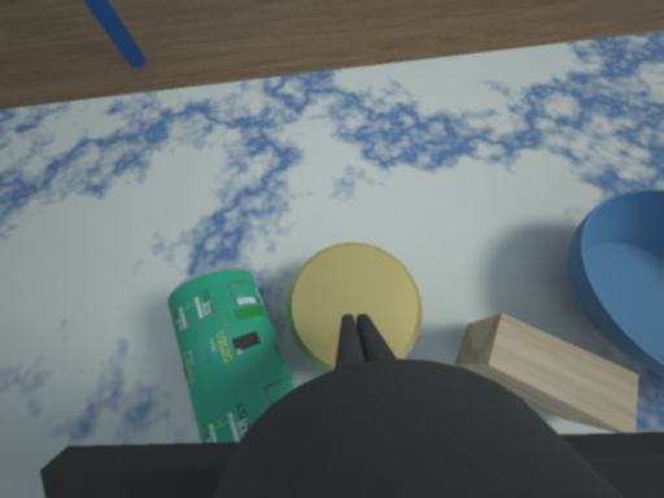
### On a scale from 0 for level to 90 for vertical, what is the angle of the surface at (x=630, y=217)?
56 degrees

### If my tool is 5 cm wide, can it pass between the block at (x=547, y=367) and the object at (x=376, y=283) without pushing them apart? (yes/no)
no

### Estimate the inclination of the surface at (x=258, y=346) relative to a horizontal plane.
48 degrees

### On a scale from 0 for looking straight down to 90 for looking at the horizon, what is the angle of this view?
24 degrees

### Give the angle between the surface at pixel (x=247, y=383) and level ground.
22 degrees

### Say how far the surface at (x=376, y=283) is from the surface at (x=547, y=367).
10 cm

